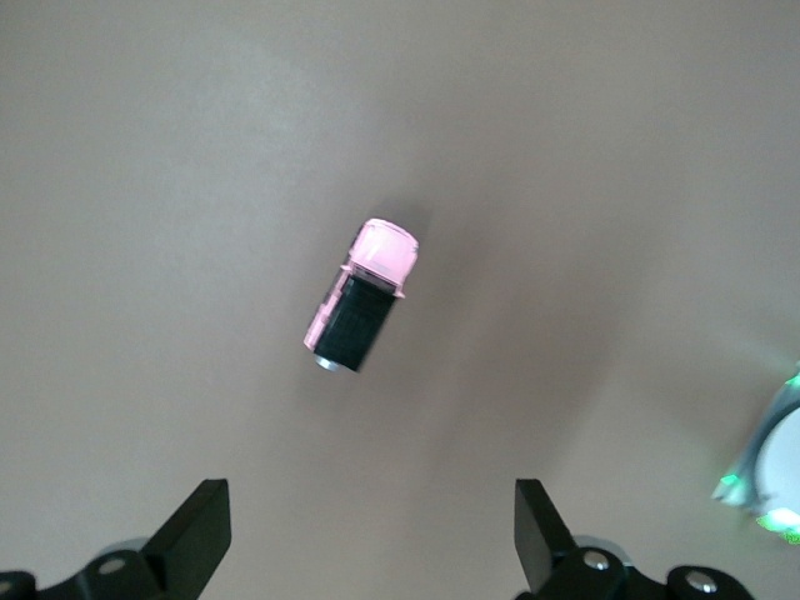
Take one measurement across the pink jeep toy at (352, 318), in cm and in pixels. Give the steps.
Real size ≈ 13.2 cm
Opposite edges: (326, 368), (400, 227)
Size in the image = √((400 - 326)² + (368 - 227)²) = 159 px
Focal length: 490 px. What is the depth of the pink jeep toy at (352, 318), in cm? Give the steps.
Depth = focal length × real size / size in the image = 490 × 13.2 / 159 = 40.7 cm
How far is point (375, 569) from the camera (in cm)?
48.2
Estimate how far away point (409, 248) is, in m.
0.407
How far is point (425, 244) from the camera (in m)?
0.430
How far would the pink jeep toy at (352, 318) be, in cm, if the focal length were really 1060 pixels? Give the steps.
Depth = focal length × real size / size in the image = 1060 × 13.2 / 159 = 88.0 cm
